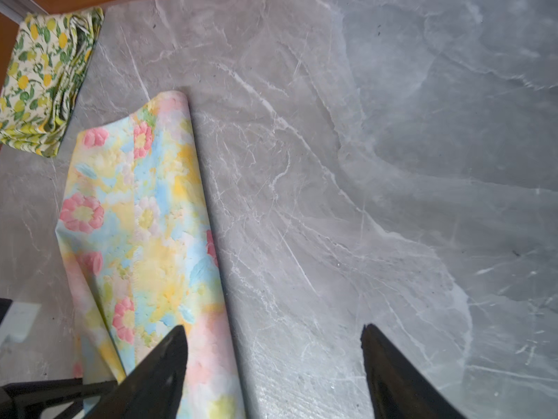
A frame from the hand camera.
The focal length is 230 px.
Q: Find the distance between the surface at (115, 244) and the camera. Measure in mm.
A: It's roughly 303 mm from the lens.
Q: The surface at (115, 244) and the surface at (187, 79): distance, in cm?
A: 22.7 cm or so.
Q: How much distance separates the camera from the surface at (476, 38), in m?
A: It's 0.209 m away.
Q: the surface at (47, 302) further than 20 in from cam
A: nope
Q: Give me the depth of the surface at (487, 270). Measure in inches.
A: Its depth is about 7.1 in.
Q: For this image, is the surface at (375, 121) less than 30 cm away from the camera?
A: yep
